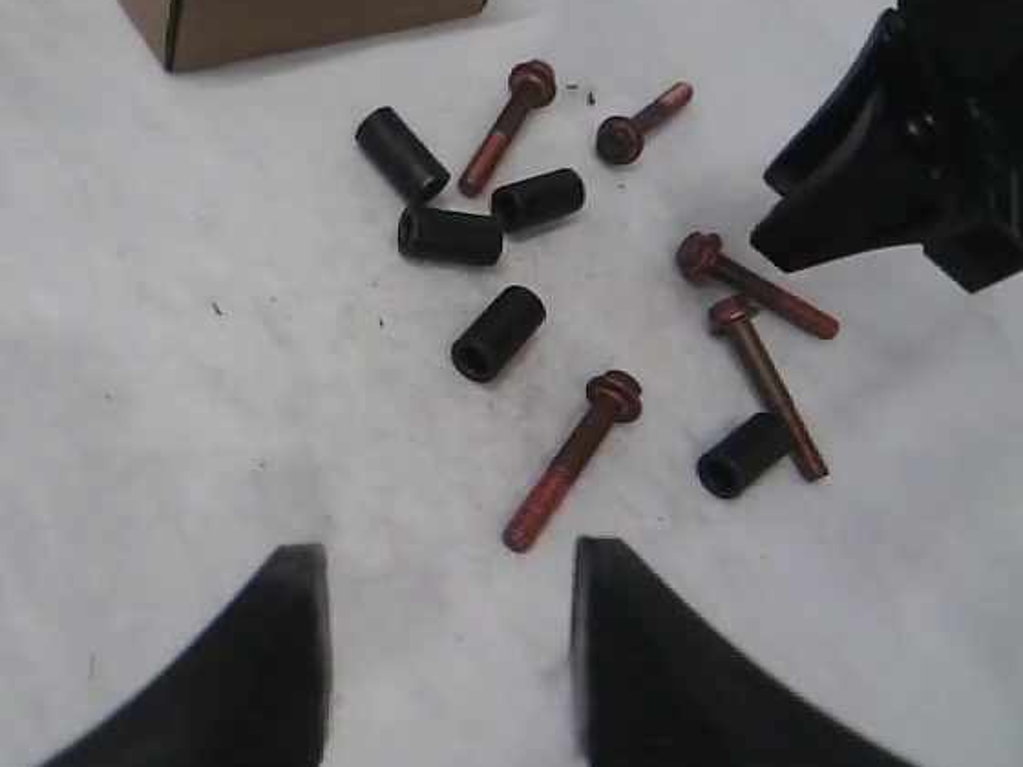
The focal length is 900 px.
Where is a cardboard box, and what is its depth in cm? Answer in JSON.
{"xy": [205, 13], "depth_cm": 30.7}
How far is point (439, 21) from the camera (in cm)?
38.7
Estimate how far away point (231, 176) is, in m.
0.32
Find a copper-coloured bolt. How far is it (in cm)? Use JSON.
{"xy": [614, 393], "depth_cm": 30.9}
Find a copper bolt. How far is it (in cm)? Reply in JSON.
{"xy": [700, 252], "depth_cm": 35.8}
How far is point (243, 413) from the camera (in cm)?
27.3
